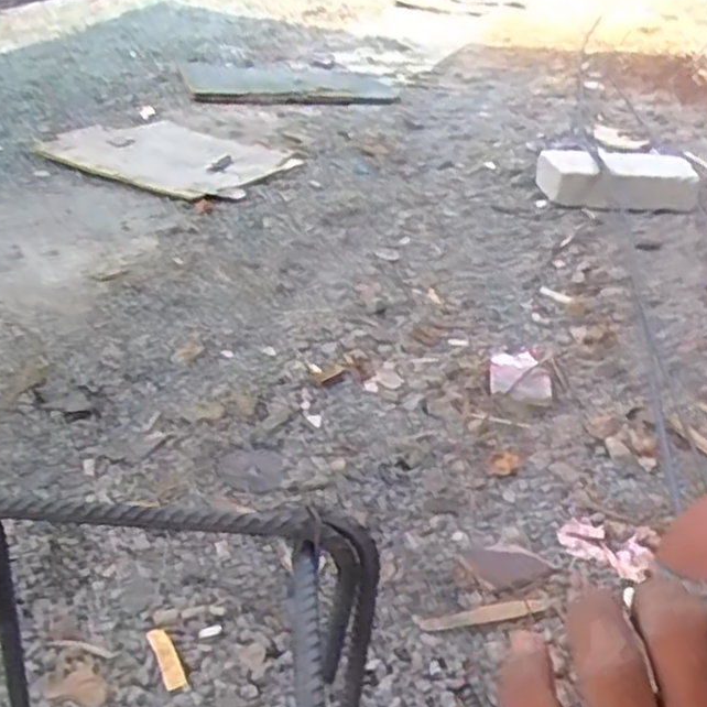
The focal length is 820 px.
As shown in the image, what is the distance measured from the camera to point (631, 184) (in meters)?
1.708

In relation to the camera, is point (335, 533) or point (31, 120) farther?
point (31, 120)

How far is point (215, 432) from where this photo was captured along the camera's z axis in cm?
88.2

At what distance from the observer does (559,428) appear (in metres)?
0.947

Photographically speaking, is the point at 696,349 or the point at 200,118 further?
the point at 200,118

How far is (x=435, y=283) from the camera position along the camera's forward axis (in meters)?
1.305

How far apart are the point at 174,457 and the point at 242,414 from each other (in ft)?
0.344

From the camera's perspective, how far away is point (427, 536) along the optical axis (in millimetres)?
762

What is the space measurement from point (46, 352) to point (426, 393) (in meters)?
0.457

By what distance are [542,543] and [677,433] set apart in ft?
0.915

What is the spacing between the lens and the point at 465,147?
2.105m

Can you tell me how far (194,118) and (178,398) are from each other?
1.144 m

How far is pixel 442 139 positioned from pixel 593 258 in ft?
2.671

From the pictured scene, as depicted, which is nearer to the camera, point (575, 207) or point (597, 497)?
point (597, 497)

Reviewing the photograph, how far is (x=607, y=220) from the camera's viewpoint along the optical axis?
163.3cm

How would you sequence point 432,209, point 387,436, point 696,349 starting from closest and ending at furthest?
1. point 387,436
2. point 696,349
3. point 432,209

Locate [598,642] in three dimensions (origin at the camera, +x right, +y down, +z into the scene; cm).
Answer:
(7.0, 8.2, 23.0)

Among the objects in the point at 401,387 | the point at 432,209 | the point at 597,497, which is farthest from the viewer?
the point at 432,209

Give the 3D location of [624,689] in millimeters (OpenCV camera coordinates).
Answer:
(74, 92, 220)

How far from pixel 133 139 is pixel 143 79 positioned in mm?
475

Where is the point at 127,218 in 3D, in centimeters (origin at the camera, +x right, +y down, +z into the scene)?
(-36.4, -21.7, 132.5)

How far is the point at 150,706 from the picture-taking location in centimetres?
57.8

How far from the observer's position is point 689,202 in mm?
1723
